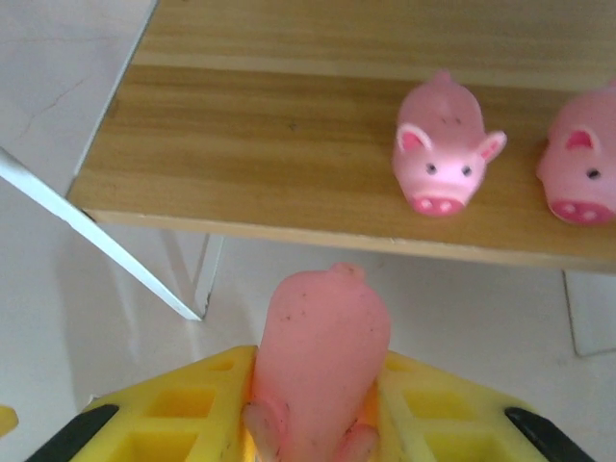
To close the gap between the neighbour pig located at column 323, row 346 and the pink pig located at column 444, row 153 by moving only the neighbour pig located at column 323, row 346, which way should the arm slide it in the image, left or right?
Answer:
right
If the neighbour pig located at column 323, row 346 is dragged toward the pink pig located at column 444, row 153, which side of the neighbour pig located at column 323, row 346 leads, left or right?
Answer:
right
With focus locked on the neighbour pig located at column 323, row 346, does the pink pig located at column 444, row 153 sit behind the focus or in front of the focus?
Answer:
behind the focus
